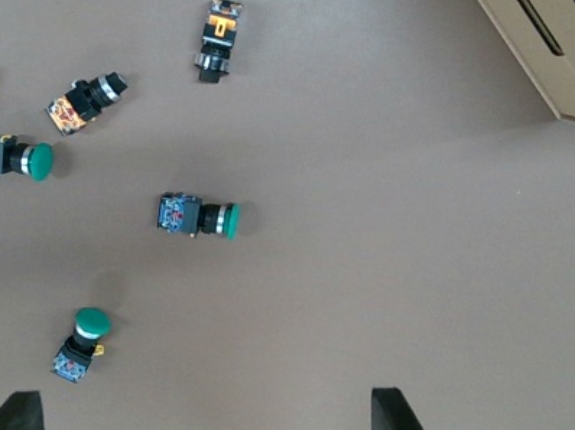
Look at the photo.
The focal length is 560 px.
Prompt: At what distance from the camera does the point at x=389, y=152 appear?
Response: Roughly 573 millimeters

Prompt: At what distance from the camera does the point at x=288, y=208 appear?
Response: Roughly 584 millimeters

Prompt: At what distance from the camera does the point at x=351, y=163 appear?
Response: Roughly 575 millimeters

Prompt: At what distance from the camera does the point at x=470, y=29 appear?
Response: Roughly 544 millimeters

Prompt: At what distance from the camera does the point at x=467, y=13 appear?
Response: Roughly 539 millimeters

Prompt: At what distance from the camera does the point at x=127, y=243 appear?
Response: Roughly 584 millimeters

